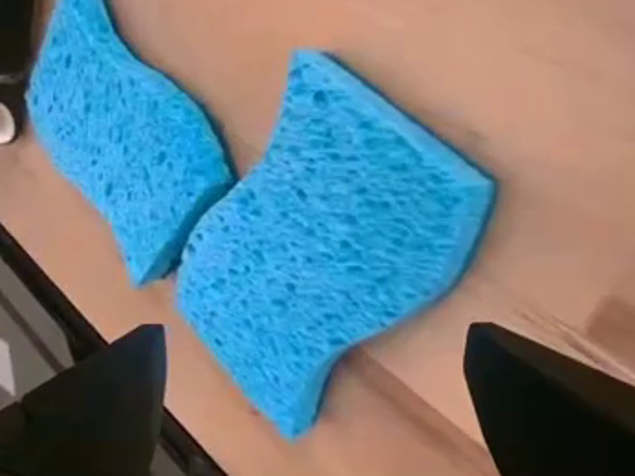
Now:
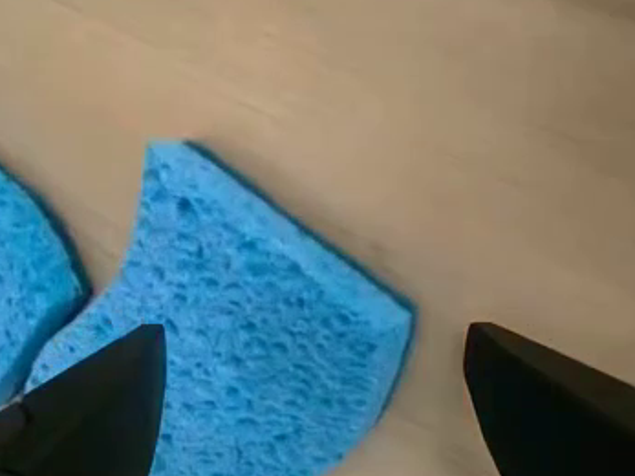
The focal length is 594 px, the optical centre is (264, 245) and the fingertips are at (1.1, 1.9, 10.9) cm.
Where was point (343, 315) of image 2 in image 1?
[435, 175]
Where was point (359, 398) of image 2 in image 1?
[444, 243]
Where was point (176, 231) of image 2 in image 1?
[311, 117]
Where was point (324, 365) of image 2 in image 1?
[419, 217]
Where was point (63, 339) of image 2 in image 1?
[216, 211]
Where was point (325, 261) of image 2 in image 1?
[425, 139]
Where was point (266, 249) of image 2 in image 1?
[379, 127]
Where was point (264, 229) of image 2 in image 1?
[379, 112]
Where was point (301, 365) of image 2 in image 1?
[400, 218]
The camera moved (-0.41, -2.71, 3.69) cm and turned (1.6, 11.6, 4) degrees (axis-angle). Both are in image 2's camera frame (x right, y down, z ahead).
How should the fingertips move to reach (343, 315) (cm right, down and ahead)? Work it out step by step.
Same point in image 1: (435, 175)
Lens distortion: small
With the camera's turn undone = (435, 175) rotated by (-1.6, -11.6, -4) degrees = (306, 187)
Disparity in y = 187 - 315 = -128 px
Pixels from centre = 187 - 245 = -58 px
Depth = (focal length * move down - pixels from centre * move ahead) / disparity = (594 * (-2.71) - (-58) * 3.69) / (-128) = (-1609.74 - (-214.02)) / (-128) = -1395.72 / (-128) = 10.9 cm
Right of the camera = (x - centre x) * depth / focal length = (343 - 264) * 10.9 / 594 = 1.4 cm
Down from the camera = (y - centre y) * depth / focal length = (315 - 245) * 10.9 / 594 = 1.3 cm
From the fingertips = (right, down, depth) - fingertips = (1.4, 1.3, 10.9) - (1.1, 1.9, 10.9) = (0.3, -0.6, 0.0) cm
Would the fingertips close on that exact spot? yes
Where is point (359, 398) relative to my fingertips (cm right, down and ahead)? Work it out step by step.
Same point in image 1: (444, 243)
Lens distortion: small
With the camera's turn undone = (444, 243) rotated by (-1.6, -11.6, -4) degrees = (319, 251)
Disparity in y = 251 - 398 = -147 px
Pixels from centre = 251 - 245 = 6 px
Depth = (focal length * move down - pixels from centre * move ahead) / disparity = (594 * (-2.71) - 6 * 3.69) / (-147) = (-1609.74 - 22.14) / (-147) = -1631.88 / (-147) = 11.1 cm
Right of the camera = (x - centre x) * depth / focal length = (359 - 264) * 11.1 / 594 = 1.8 cm
Down from the camera = (y - centre y) * depth / focal length = (398 - 245) * 11.1 / 594 = 2.9 cm
From the fingertips = (right, down, depth) - fingertips = (1.8, 2.9, 11.1) - (1.1, 1.9, 10.9) = (0.7, 1.0, 0.2) cm
Would the fingertips close on that exact spot? maybe
